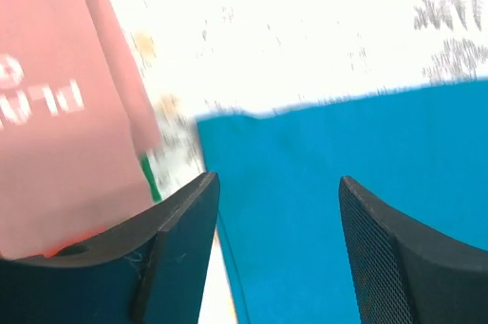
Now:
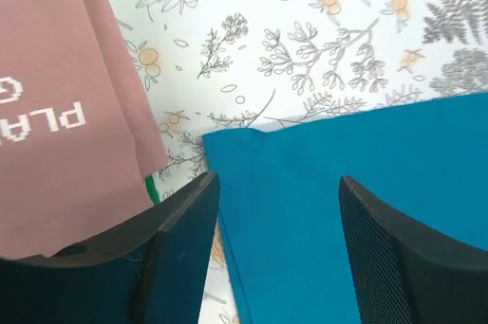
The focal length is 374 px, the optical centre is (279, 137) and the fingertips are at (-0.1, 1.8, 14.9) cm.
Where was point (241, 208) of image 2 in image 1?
[236, 195]
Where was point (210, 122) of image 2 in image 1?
[205, 108]
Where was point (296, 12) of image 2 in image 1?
out of view
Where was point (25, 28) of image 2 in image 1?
[23, 11]
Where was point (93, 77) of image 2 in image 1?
[90, 60]
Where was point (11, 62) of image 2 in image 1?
[11, 41]
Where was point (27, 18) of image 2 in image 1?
[25, 1]
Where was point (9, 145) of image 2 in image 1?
[11, 130]
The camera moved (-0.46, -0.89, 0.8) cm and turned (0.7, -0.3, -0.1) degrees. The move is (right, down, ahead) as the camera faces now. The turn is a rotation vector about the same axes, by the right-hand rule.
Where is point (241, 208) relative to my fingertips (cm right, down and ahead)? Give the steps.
Same point in image 1: (236, 195)
Lens distortion: too large to triangulate
Estimated depth ≈ 26.4 cm
Right of the camera = (x - centre x) * depth / focal length = (241 - 279) * 26.4 / 374 = -2.7 cm
Down from the camera = (y - centre y) * depth / focal length = (208 - 137) * 26.4 / 374 = 5.0 cm
Offset = (right, down, depth) - fingertips = (-2.7, 5.0, 26.4) - (-0.1, 1.8, 14.9) = (-2.6, 3.2, 11.5) cm
Between the fingers? no
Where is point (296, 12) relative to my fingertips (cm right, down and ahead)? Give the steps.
Same point in image 1: out of view, so can't triangulate
Estimated depth ≈ 27.5 cm
Right of the camera = (x - centre x) * depth / focal length = (296 - 279) * 27.5 / 374 = 1.2 cm
Down from the camera = (y - centre y) * depth / focal length = (12 - 137) * 27.5 / 374 = -9.2 cm
Offset = (right, down, depth) - fingertips = (1.2, -9.2, 27.5) - (-0.1, 1.8, 14.9) = (1.3, -11.0, 12.6) cm
Between the fingers? no
